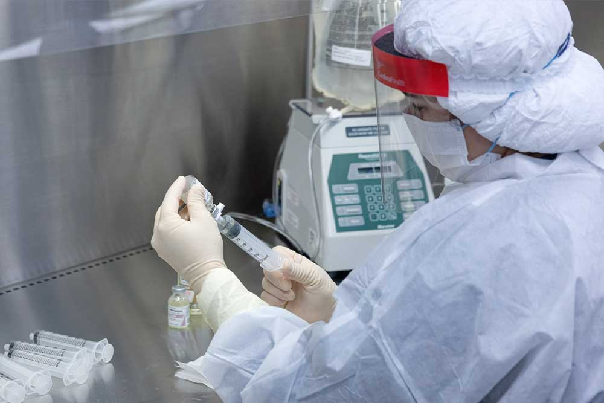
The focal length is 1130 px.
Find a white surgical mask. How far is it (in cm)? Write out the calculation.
Position in the image: (447, 147)
Edge pixels: (403, 115), (478, 168)
Span in the image = √((478 − 403)² + (168 − 115)²) = 92 px
True span ≈ 12.0 cm
Depth = focal length × true span ÷ span in the image = 1130 × 12.0 ÷ 92 = 147.4 cm
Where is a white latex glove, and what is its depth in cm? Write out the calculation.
Position in the image: (199, 255)
Edge pixels: (167, 192), (231, 316)
Span in the image = √((231 − 167)² + (316 − 192)²) = 140 px
True span ≈ 19.4 cm
Depth = focal length × true span ÷ span in the image = 1130 × 19.4 ÷ 140 = 156.6 cm
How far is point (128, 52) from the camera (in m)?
2.09
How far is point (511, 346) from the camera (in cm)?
134.2
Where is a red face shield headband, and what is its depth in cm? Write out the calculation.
Position in the image: (406, 68)
Edge pixels: (371, 41), (448, 95)
Span in the image = √((448 − 371)² + (95 − 41)²) = 94 px
True span ≈ 11.9 cm
Depth = focal length × true span ÷ span in the image = 1130 × 11.9 ÷ 94 = 143.1 cm
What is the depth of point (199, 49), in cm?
222.1
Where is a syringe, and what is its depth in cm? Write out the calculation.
Position in the image: (237, 231)
Edge pixels: (185, 177), (279, 268)
Span in the image = √((279 − 185)² + (268 − 177)²) = 131 px
True span ≈ 19.0 cm
Depth = focal length × true span ÷ span in the image = 1130 × 19.0 ÷ 131 = 163.9 cm
